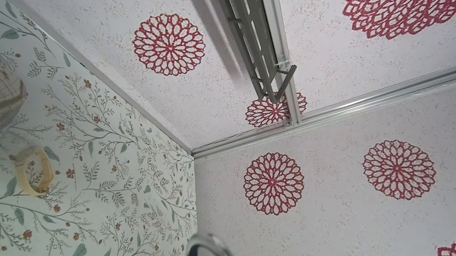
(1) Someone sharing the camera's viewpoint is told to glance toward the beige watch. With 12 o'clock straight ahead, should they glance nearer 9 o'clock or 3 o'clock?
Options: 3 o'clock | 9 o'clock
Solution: 9 o'clock
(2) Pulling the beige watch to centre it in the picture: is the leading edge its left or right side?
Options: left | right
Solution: right
